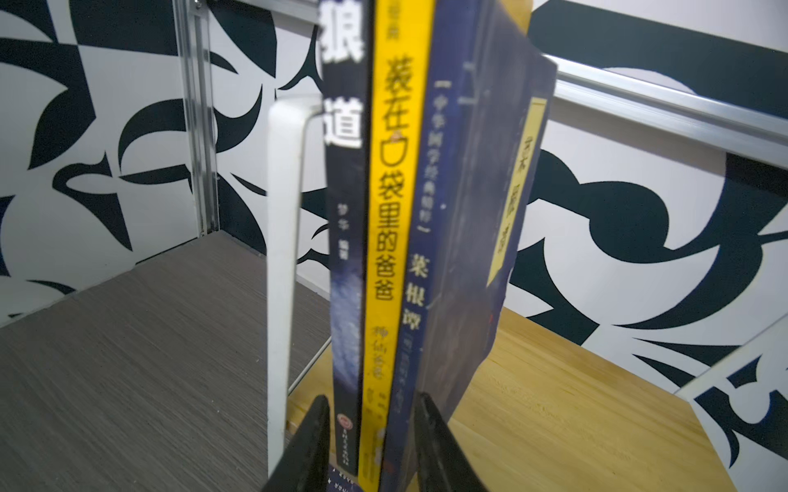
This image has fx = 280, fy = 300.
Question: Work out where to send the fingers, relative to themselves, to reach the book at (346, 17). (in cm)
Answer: left: 0.8; up: 10.3; forward: 1.0

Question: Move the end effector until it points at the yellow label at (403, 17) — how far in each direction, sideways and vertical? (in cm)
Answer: right: 0.4; up: 10.2

